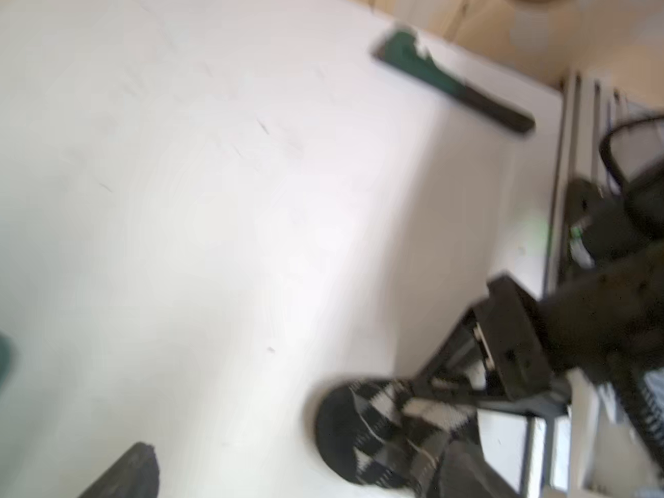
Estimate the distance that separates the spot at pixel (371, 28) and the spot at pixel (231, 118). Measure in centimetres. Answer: ~26.8 centimetres
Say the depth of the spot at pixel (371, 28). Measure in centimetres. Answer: ~52.1 centimetres
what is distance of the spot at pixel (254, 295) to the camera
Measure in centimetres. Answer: ~29.8 centimetres
